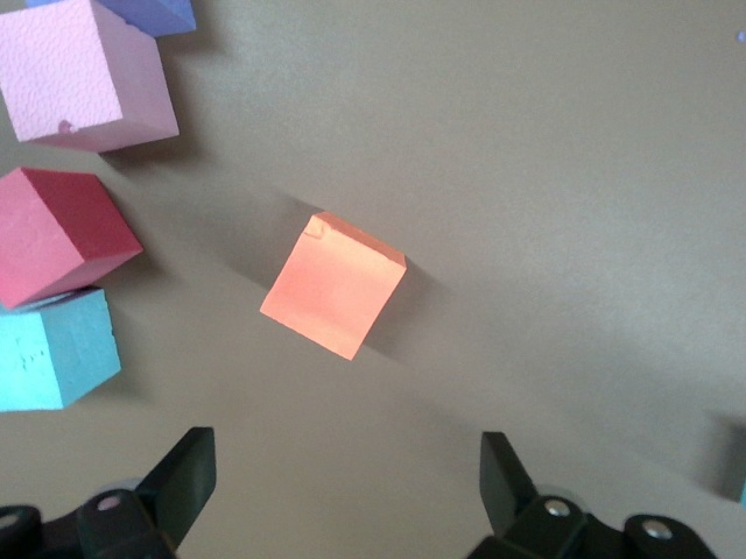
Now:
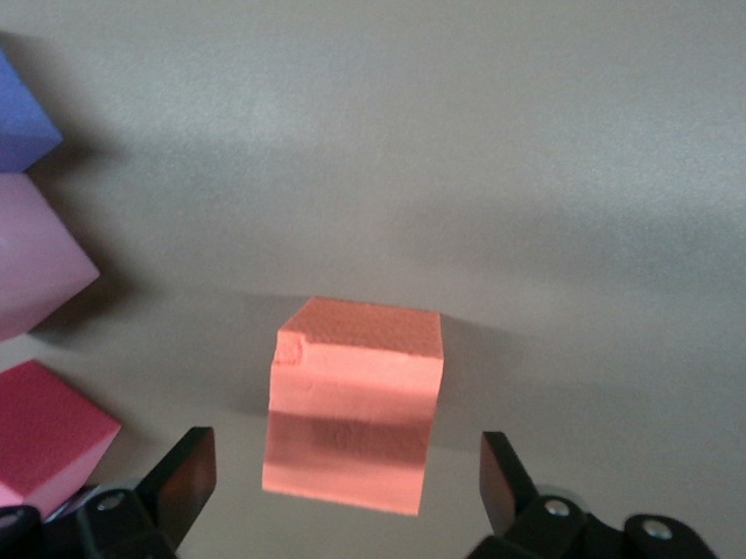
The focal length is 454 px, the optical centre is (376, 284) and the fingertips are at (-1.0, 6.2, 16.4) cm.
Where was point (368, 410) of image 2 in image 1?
[349, 282]
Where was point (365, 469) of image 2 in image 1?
[330, 321]
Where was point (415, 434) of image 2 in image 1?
[369, 311]
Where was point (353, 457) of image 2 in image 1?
[327, 310]
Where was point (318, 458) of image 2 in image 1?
[306, 302]
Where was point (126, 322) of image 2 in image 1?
[181, 175]
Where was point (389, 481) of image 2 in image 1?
[341, 335]
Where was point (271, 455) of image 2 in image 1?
[277, 289]
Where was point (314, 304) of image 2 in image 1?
[327, 214]
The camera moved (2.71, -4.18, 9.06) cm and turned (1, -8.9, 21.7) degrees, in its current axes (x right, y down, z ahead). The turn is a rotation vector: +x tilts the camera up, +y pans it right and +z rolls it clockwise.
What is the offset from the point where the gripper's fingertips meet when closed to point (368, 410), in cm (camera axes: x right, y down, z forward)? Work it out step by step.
In image 1: (349, 282)
Lens distortion: small
Without the rotation = (349, 282) rotated by (-1, 8.9, -21.7) degrees = (421, 287)
Parallax in y = 287 − 410 = -123 px
Pixels from centre = 287 − 284 = 3 px
Depth = (focal length × move down − pixels from centre × move ahead) ÷ parallax = (454 × (-4.18) − 3 × 9.06) ÷ (-123) = (-1897.72 − 27.18) ÷ (-123) = -1924.9 ÷ (-123) = 15.6 cm
Right of the camera = (x − centre x) × depth ÷ focal length = (368 − 376) × 15.6 ÷ 454 = -0.3 cm
Down from the camera = (y − centre y) × depth ÷ focal length = (410 − 284) × 15.6 ÷ 454 = 4.3 cm
Offset = (right, down, depth) − fingertips = (-0.3, 4.3, 15.6) − (-1.0, 6.2, 16.4) = (0.7, -1.9, -0.8) cm
Between the fingers? no
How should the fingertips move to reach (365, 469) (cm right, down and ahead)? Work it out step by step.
In image 1: (330, 321)
Lens distortion: small
Without the rotation = (330, 321) rotated by (-1, 8.9, -21.7) degrees = (417, 330)
Parallax in y = 330 − 469 = -139 px
Pixels from centre = 330 − 284 = 46 px
Depth = (focal length × move down − pixels from centre × move ahead) ÷ parallax = (454 × (-4.18) − 46 × 9.06) ÷ (-139) = (-1897.72 − 416.76) ÷ (-139) = -2314.48 ÷ (-139) = 16.7 cm
Right of the camera = (x − centre x) × depth ÷ focal length = (365 − 376) × 16.7 ÷ 454 = -0.4 cm
Down from the camera = (y − centre y) × depth ÷ focal length = (469 − 284) × 16.7 ÷ 454 = 6.8 cm
Offset = (right, down, depth) − fingertips = (-0.4, 6.8, 16.7) − (-1.0, 6.2, 16.4) = (0.6, 0.6, 0.3) cm
Between the fingers? yes
